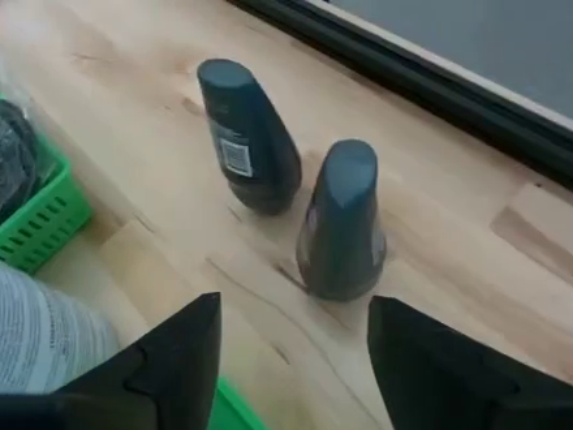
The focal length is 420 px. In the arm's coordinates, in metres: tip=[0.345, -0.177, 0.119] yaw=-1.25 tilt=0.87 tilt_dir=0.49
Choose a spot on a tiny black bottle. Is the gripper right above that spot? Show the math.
Tiny black bottle: pixel (251, 138)
Going straight down, the gripper lands at: (324, 386)
Error right in the picture ~ -0.022 m
Error up in the picture ~ 0.100 m
Picture right, in the arm's axes = (cos(yaw), sin(yaw)) = (cos(-1.25), sin(-1.25)) = (0.315, -0.949)
Picture up, in the arm's axes = (-sin(yaw), cos(yaw)) = (0.949, 0.315)
Move = error right * picture right + error up * picture up = -0.022 * (0.315, -0.949) + 0.100 * (0.949, 0.315) = (0.088, 0.052) m
New position = tip + move = (0.345, -0.177) + (0.088, 0.052) = (0.433, -0.125) m
Length of the move = sqrt(0.088**2 + 0.052**2) = 0.102 m
Lined up (within 0.02 m)? 0.102 >= 0.02, so no
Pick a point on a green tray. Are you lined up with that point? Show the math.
Green tray: pixel (33, 235)
Going straight down, the gripper lands at: (324, 386)
Error right in the picture ~ -0.170 m
Error up in the picture ~ 0.089 m
Picture right, in the arm's axes = (cos(yaw), sin(yaw)) = (cos(-1.25), sin(-1.25)) = (0.315, -0.949)
Picture up, in the arm's axes = (-sin(yaw), cos(yaw)) = (0.949, 0.315)
Move = error right * picture right + error up * picture up = -0.170 * (0.315, -0.949) + 0.089 * (0.949, 0.315) = (0.031, 0.189) m
New position = tip + move = (0.345, -0.177) + (0.031, 0.189) = (0.376, 0.012) m
Length of the move = sqrt(0.031**2 + 0.189**2) = 0.192 m
Lined up (within 0.02 m)? 0.192 >= 0.02, so no
